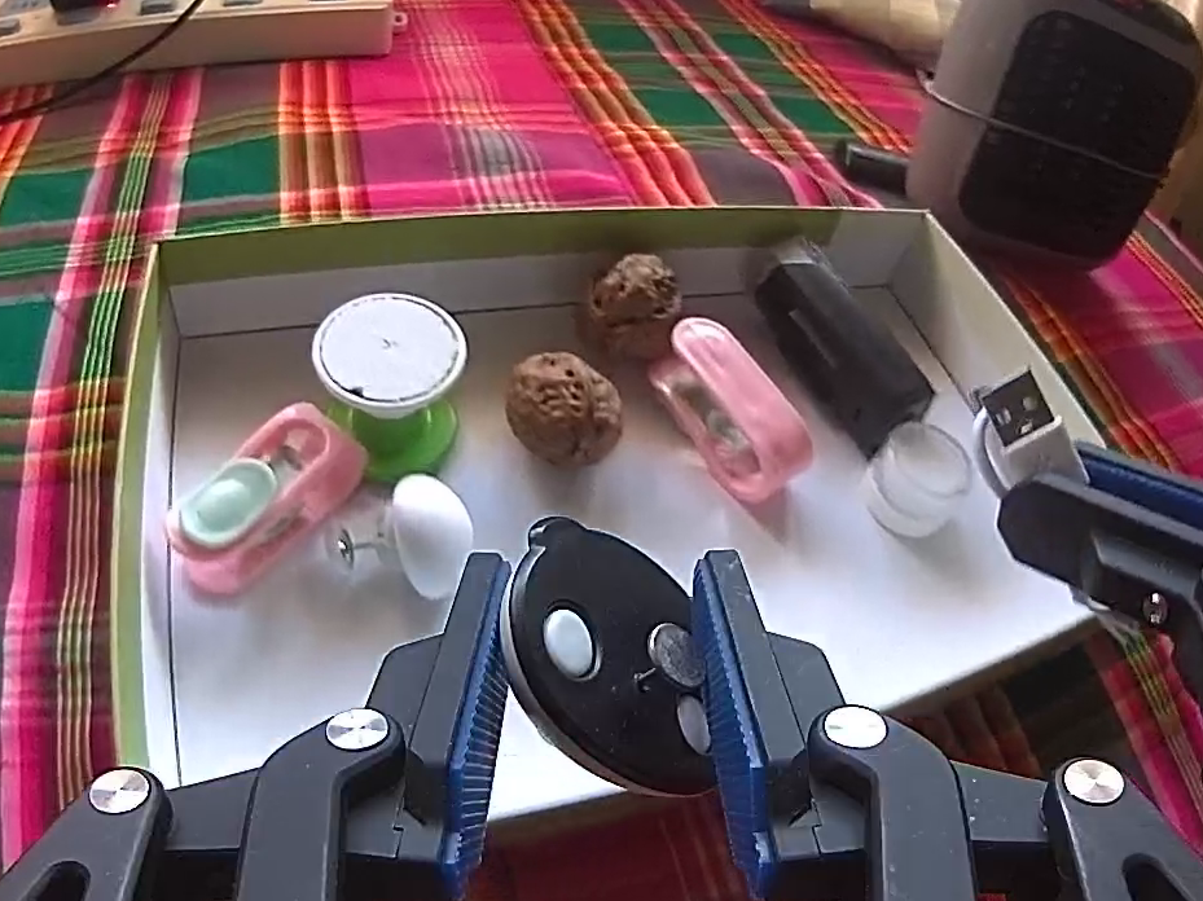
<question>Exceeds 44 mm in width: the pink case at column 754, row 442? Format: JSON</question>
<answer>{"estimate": false}</answer>
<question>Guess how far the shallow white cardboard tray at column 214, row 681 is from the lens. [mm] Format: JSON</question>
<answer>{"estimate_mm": 141}</answer>
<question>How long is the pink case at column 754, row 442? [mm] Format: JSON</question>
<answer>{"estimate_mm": 45}</answer>
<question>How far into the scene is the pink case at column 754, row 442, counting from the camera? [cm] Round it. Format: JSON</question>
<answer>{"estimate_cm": 19}</answer>
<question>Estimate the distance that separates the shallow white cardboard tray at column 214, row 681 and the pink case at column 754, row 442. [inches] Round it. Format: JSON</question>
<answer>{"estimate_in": 5}</answer>
